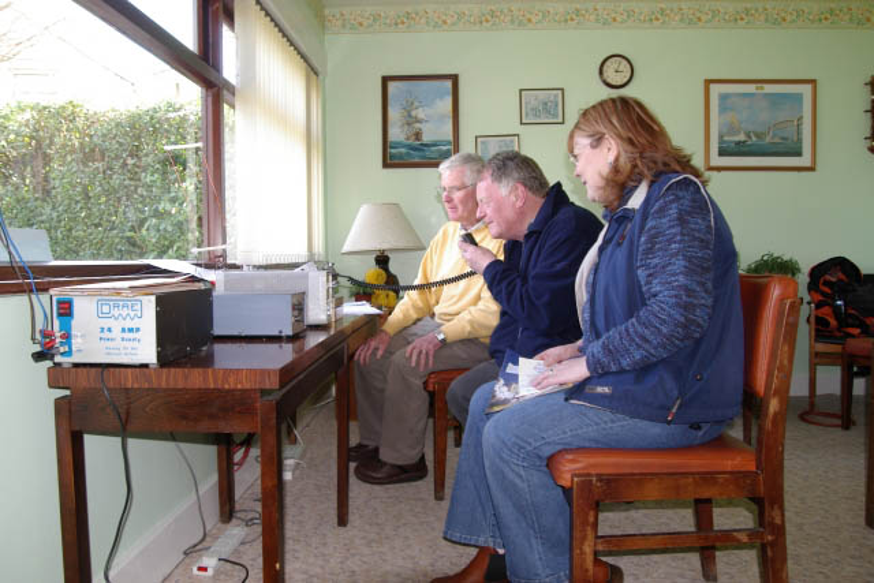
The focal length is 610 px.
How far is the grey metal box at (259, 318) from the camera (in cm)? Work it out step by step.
Edge pixels: (212, 315), (305, 315)
Real span ≈ 21.4 cm
Span in the image = 305 - 212 = 93 px
Distance = focal length * real span / span in the image = 610 * 21.4 / 93 = 140.4 cm
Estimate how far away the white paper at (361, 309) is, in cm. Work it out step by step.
Edge pixels: (341, 311), (382, 310)
Real span ≈ 14.2 cm
Span in the image = sqrt((382 - 341)^2 + (311 - 310)^2) = 41 px
Distance = focal length * real span / span in the image = 610 * 14.2 / 41 = 211.3 cm
